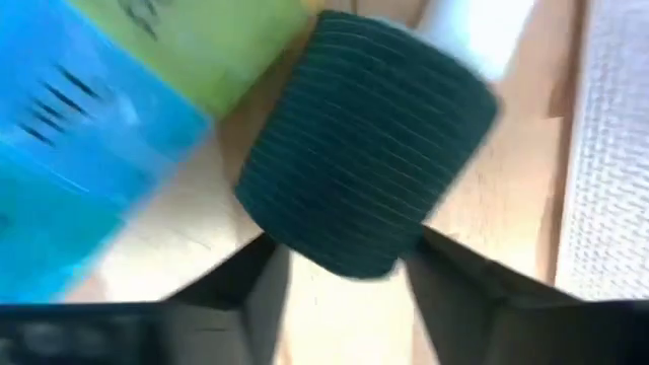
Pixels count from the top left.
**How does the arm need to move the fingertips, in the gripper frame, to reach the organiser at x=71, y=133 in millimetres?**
63 left, then 41 up, then 28 back

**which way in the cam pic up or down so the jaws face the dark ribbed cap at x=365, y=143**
up

